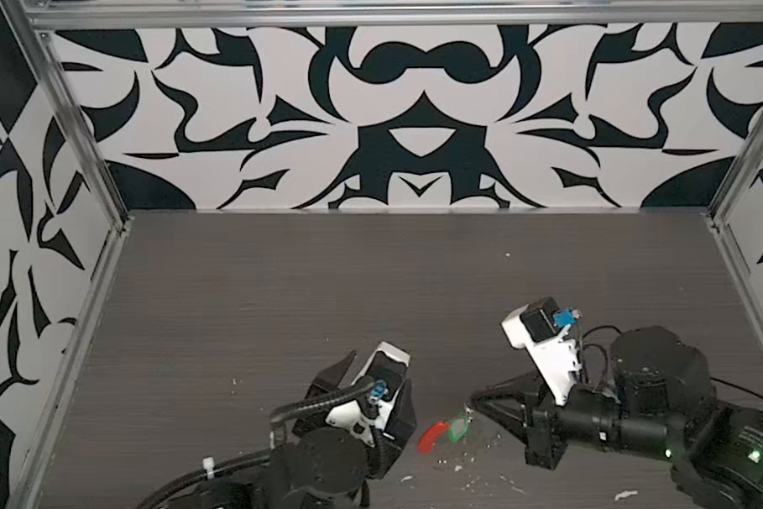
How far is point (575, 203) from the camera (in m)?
1.266
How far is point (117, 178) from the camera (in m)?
1.212
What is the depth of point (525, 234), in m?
1.255
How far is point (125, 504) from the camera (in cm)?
49.5
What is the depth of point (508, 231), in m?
1.264
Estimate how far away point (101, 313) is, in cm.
112.0
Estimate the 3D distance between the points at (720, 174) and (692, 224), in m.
0.107
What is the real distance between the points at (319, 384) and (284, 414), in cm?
17.4
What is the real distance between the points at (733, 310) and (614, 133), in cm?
37.6
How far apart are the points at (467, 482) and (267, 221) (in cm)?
64.2
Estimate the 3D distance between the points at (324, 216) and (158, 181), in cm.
32.5
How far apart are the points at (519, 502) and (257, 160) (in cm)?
74.1
